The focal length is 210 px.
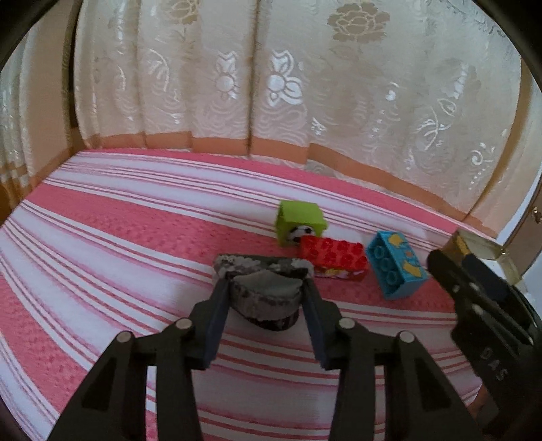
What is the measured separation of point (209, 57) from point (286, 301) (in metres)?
0.296

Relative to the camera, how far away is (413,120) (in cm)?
23.6

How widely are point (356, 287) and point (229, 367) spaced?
12.8cm

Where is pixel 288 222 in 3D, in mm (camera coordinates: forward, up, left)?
(175, 8, -19)

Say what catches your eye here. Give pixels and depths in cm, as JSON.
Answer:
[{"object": "red studded plastic brick", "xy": [333, 256], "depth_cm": 16.8}, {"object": "pink-and-white striped cloth", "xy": [101, 237], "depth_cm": 16.2}]

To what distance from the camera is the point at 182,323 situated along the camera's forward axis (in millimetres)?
74

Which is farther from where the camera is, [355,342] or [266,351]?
[266,351]

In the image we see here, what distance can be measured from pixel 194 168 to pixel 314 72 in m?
0.215

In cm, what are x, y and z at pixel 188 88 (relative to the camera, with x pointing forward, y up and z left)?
(23.9, 21.3, 11.4)

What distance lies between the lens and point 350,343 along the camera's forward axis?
0.207 ft

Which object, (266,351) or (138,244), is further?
(138,244)

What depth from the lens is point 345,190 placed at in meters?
0.299

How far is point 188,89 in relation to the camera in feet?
0.786

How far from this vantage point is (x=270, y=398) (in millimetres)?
99

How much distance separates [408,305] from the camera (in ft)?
0.532

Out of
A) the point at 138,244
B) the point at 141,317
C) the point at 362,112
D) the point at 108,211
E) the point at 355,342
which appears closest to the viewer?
the point at 355,342

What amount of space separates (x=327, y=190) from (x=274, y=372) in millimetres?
244

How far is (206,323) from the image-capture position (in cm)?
7.7
